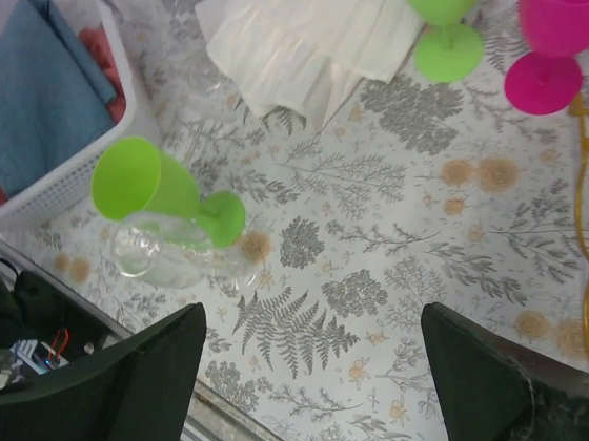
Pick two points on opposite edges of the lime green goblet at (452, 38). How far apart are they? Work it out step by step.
Physical size ~ 6.6 cm
Edge pixels: (419, 42), (478, 35)
Apparent size = sqrt((478 - 419)**2 + (42 - 35)**2) = 59 px
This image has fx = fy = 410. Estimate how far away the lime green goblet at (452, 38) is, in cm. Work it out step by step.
Depth = focal length * physical size / apparent size = 410 * 6.6 / 59 = 45.9 cm
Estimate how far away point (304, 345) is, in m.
0.474
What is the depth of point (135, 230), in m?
0.351
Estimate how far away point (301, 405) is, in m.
0.464
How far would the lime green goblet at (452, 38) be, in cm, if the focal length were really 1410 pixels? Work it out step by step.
Depth = focal length * physical size / apparent size = 1410 * 6.6 / 59 = 157.7 cm
